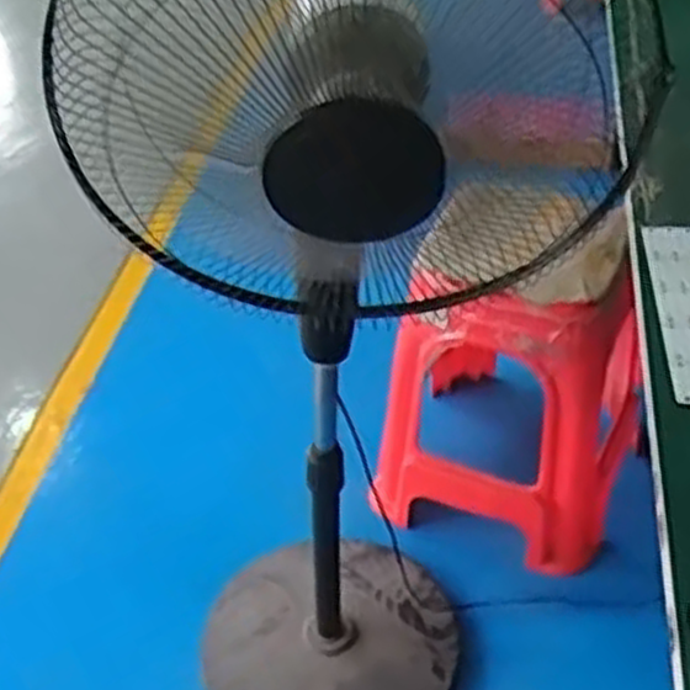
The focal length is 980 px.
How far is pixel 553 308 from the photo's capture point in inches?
48.83

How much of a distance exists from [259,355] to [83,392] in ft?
1.089

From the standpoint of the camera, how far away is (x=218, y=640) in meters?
1.330

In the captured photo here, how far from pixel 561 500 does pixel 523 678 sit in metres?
0.251

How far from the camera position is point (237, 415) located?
1870 millimetres

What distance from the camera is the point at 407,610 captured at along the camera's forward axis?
1.368m

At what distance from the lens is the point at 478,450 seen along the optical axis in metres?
1.794

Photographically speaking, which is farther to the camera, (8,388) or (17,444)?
(8,388)

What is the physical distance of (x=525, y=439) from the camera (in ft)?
5.800

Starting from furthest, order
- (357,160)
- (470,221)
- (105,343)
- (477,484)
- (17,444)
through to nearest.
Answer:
(105,343)
(17,444)
(477,484)
(470,221)
(357,160)

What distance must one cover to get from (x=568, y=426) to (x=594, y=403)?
1.95 inches

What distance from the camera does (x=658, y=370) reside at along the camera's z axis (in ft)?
2.405

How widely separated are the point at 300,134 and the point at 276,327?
4.089ft

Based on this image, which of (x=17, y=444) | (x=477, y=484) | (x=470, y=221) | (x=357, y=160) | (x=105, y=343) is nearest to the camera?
(x=357, y=160)

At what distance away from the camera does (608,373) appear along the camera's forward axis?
4.410 feet

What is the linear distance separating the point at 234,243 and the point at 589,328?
0.589 meters

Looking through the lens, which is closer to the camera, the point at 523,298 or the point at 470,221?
the point at 470,221

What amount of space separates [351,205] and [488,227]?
0.188 meters

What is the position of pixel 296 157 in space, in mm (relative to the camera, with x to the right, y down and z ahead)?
(-31, -120, 630)

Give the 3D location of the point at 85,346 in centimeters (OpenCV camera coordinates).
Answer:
(-47.9, 0.5, 183.3)

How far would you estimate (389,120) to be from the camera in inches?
24.12

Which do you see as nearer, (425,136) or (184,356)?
(425,136)

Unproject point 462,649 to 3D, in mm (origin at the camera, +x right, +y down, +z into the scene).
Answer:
(163, 422, 1332)
